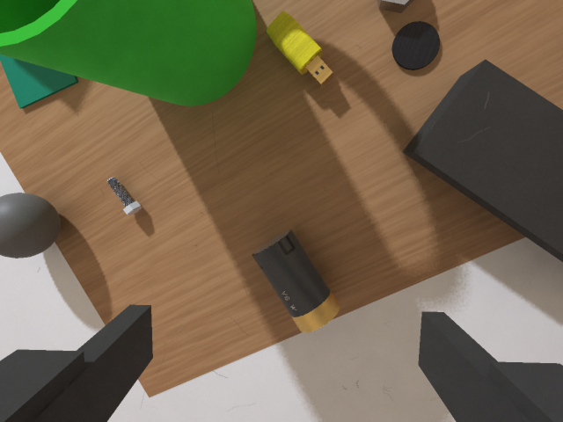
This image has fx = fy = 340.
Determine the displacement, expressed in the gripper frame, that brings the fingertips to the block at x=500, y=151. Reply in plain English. For the tool tip to get to the block at x=500, y=151, move it 9 centimeters right, 7 centimeters up and 1 centimeter forward.
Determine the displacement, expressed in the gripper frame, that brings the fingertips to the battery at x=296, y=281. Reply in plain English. For the tool tip to get to the battery at x=296, y=281, move it 1 centimeter right, 1 centimeter up and 3 centimeters forward.
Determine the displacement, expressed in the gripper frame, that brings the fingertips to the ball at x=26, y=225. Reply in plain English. For the tool tip to get to the ball at x=26, y=225, move it 15 centimeters left, 4 centimeters up and 5 centimeters forward.
